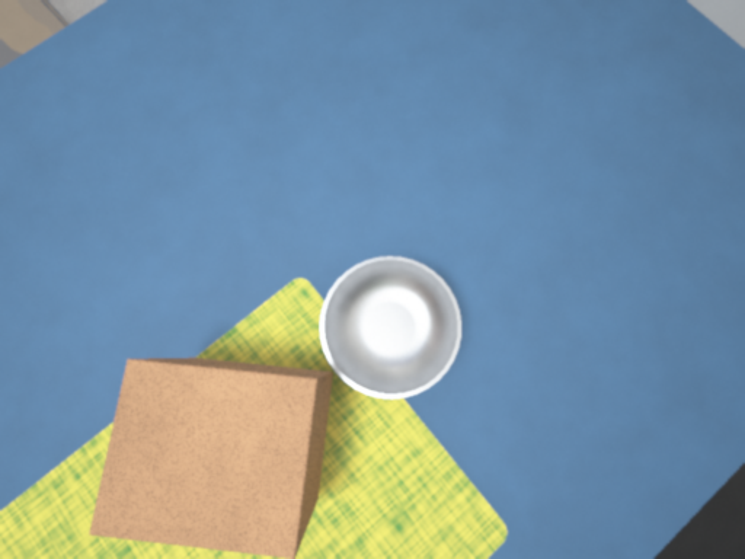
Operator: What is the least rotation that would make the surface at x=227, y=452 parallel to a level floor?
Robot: 0 deg
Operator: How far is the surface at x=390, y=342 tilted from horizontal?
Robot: 0 deg
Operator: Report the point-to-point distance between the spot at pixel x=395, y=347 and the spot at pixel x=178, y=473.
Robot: 19.0 cm
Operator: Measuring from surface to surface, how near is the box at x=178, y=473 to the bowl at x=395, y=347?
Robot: 0.6 cm
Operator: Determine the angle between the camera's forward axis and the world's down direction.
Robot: 11 deg
